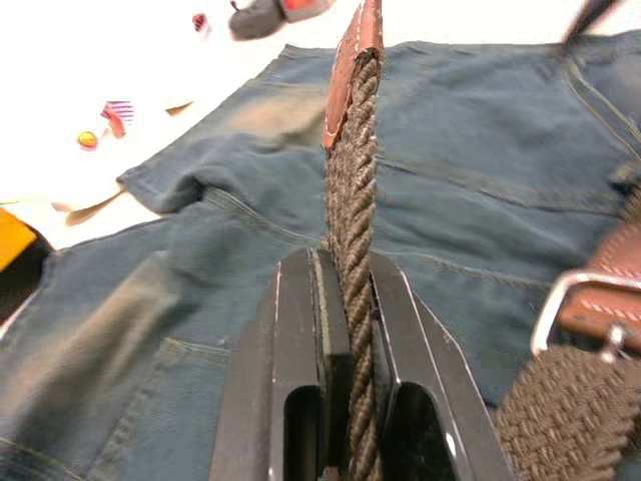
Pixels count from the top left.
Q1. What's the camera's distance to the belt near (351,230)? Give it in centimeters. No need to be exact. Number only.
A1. 7

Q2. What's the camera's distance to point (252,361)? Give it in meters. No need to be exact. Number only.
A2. 0.06

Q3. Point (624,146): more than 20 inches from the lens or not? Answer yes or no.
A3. no

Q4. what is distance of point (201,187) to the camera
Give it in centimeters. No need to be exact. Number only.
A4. 31

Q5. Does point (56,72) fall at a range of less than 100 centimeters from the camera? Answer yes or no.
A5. yes

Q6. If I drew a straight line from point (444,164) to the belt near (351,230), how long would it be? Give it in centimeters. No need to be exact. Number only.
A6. 21

